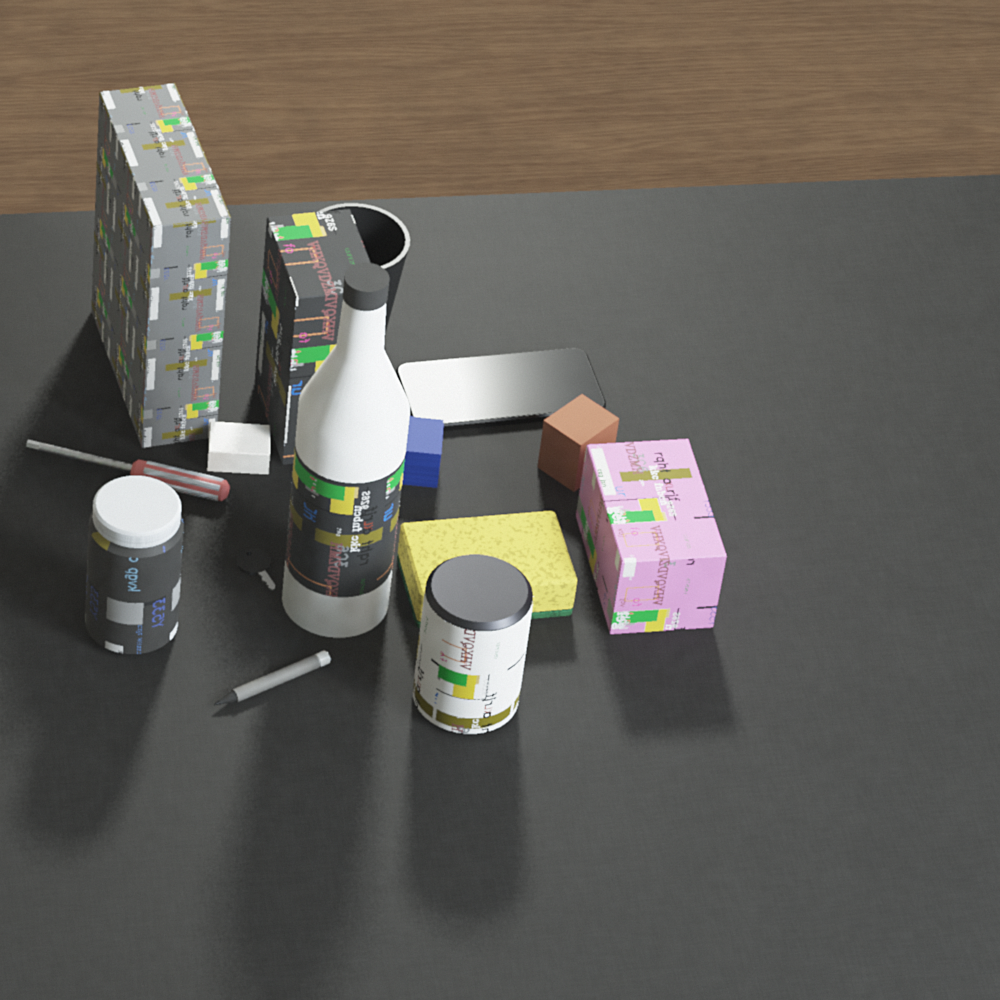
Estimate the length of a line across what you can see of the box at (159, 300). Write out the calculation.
Physical size ≈ 26.6 cm
Endpoints: (154, 445), (167, 84)
Size in pixels = √((167 - 154)² + (445 - 84)²) = 361 px
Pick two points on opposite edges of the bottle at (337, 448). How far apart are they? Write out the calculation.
Physical size ≈ 7.4 cm
Endpoints: (295, 444), (404, 455)
Size in pixels = √((404 - 295)² + (455 - 444)²) = 110 px
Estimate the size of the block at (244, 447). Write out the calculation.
Physical size ≈ 4.4 cm
Endpoints: (209, 446), (269, 449)
Size in pixels = √((269 - 209)² + (449 - 446)²) = 60 px
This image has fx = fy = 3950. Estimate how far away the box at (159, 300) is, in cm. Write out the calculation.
Depth = focal length × physical size / size in pixels = 3950 × 26.6 / 361 = 291.1 cm
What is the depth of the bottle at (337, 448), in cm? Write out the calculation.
Depth = focal length × physical size / size in pixels = 3950 × 7.4 / 110 = 265.7 cm
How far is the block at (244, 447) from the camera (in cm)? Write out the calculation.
Depth = focal length × physical size / size in pixels = 3950 × 4.4 / 60 = 289.7 cm
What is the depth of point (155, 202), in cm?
278.7
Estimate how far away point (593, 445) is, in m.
2.85
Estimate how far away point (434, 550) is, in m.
2.81
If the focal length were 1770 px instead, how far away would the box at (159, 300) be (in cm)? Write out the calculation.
Depth = focal length × physical size / size in pixels = 1770 × 26.6 / 361 = 130.4 cm
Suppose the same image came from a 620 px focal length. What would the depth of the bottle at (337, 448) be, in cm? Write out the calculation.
Depth = focal length × physical size / size in pixels = 620 × 7.4 / 110 = 41.7 cm
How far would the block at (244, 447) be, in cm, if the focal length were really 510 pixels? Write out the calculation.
Depth = focal length × physical size / size in pixels = 510 × 4.4 / 60 = 37.4 cm
